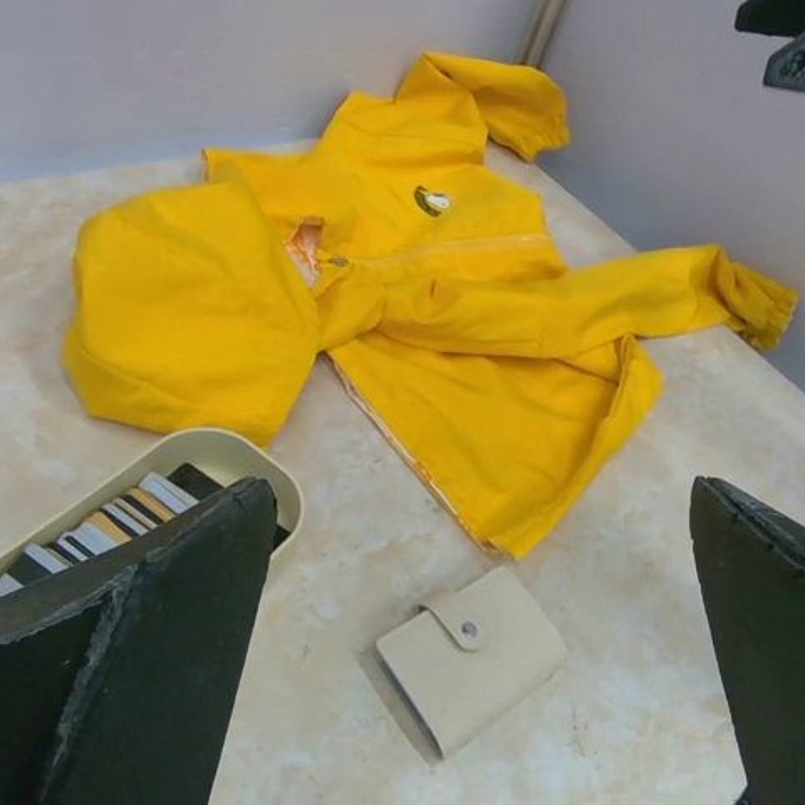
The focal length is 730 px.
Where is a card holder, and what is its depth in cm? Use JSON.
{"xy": [475, 653], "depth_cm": 43.3}
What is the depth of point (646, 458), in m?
0.62
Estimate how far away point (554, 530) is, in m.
0.54
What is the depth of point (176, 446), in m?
0.45
